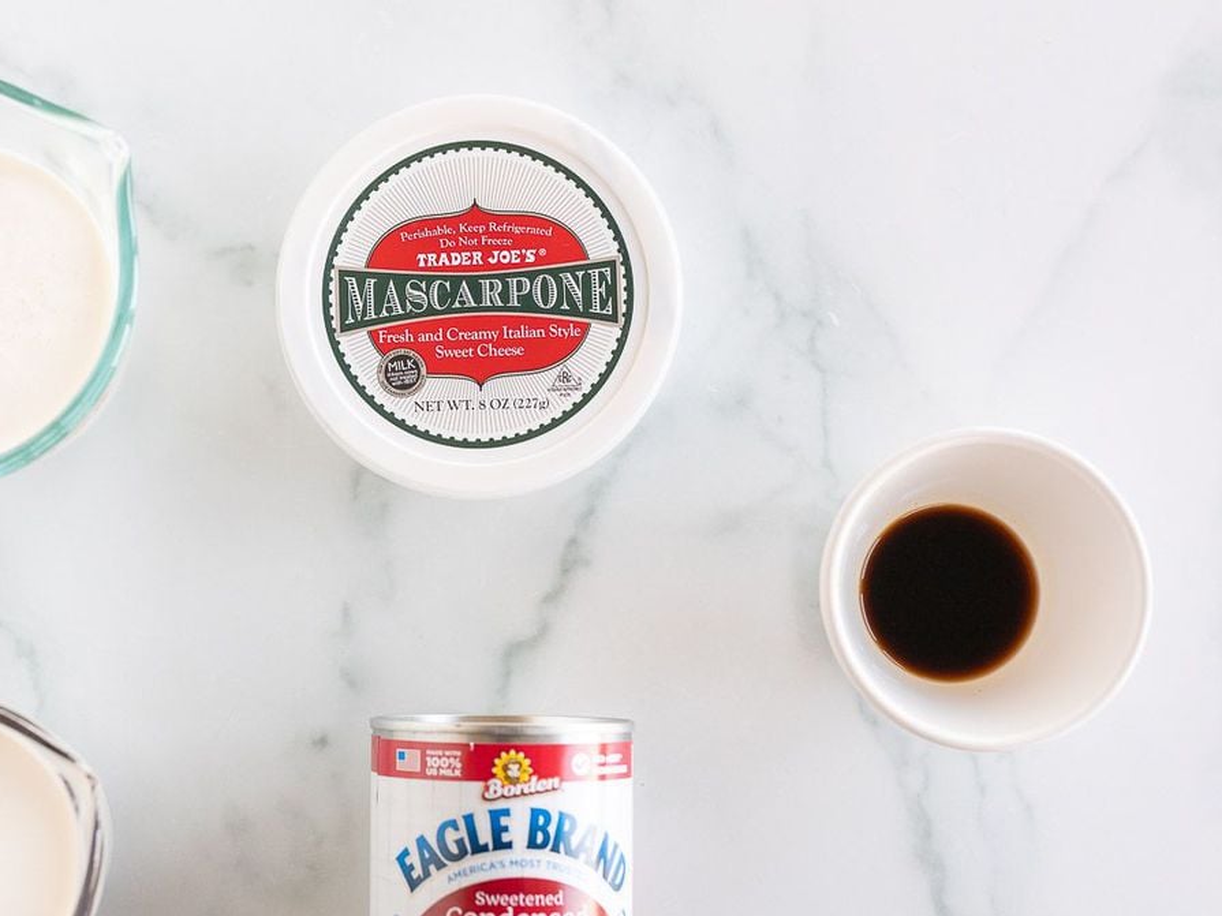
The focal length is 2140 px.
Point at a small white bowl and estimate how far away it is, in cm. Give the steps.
Location: (1065, 576)
Edge pixels: (918, 445), (1077, 721)
Span in the image = √((1077 − 918)² + (721 − 445)²) = 319 px
Actual span ≈ 8.5 cm
Depth = focal length × actual span ÷ span in the image = 2140 × 8.5 ÷ 319 = 57.0 cm
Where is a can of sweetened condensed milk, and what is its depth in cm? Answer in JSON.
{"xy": [501, 877], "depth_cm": 54.7}
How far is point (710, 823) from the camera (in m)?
0.610
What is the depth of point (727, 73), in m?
0.620
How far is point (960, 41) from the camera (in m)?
0.619
